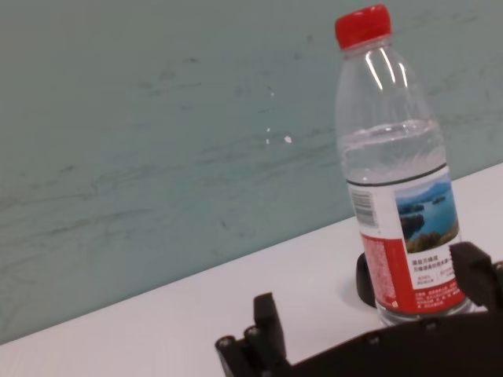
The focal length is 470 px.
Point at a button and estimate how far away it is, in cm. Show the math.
Pixel: (363, 278)
Opposite edges: (358, 257), (368, 305)
Apparent size = √((368 - 358)² + (305 - 257)²) = 49 px
True size ≈ 4.1 cm
Distance = focal length × true size / apparent size = 470 × 4.1 / 49 = 39.3 cm
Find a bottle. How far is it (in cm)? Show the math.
Pixel: (397, 168)
Opposite edges: (343, 173), (444, 153)
Apparent size = √((444 - 343)² + (173 - 153)²) = 103 px
True size ≈ 6.1 cm
Distance = focal length × true size / apparent size = 470 × 6.1 / 103 = 27.8 cm
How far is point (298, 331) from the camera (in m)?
0.39
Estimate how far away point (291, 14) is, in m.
0.55
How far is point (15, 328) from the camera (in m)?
0.52
